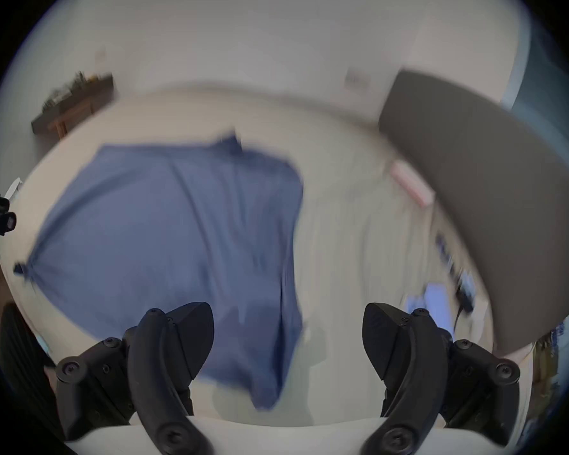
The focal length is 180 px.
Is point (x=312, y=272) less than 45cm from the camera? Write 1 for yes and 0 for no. 1
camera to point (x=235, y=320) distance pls 22.3cm
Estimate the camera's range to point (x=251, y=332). 21.7cm
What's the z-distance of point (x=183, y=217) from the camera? 30.7cm
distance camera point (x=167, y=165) 38.6cm
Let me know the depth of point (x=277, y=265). 28.6cm
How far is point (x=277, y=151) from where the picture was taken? 50.3cm
